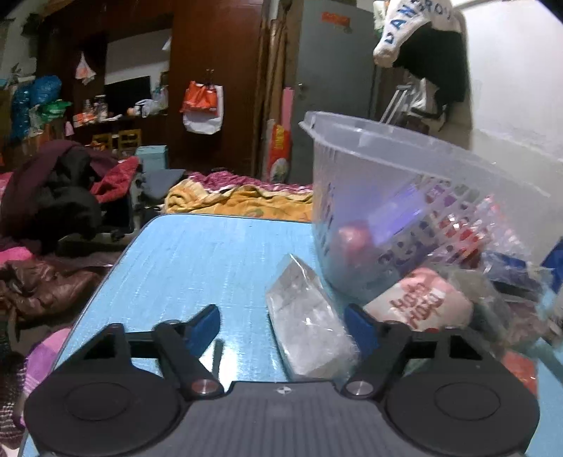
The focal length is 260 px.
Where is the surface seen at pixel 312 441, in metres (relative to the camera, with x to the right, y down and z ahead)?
(0.006, 0.036, 0.040)

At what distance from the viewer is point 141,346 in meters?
0.082

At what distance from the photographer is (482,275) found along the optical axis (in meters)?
0.146

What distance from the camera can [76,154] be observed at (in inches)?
26.47

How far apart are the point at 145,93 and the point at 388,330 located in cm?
284.5

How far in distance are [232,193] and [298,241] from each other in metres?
0.786

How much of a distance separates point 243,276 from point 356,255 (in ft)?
0.311

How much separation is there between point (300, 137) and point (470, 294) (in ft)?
8.131

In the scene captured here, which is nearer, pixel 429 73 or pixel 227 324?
pixel 227 324

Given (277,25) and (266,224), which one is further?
(277,25)

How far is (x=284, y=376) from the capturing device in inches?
5.66

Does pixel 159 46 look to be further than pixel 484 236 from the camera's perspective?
Yes

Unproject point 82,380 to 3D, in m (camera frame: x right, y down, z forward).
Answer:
(-0.053, 0.035, 0.048)

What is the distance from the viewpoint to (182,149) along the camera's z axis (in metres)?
2.092

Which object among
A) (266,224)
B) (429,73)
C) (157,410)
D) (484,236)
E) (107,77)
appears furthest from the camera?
(107,77)

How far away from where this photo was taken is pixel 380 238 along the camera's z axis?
0.552ft

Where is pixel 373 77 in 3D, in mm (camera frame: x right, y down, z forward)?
(897, -1676, 2043)

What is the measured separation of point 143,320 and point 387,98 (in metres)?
2.545

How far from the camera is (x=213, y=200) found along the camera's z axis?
37.18 inches

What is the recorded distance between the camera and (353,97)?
7.079 feet

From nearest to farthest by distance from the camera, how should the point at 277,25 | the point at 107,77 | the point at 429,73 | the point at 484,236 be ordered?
the point at 484,236 → the point at 429,73 → the point at 277,25 → the point at 107,77

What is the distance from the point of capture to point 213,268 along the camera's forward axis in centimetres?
22.3

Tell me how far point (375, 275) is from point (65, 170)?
93.6 centimetres
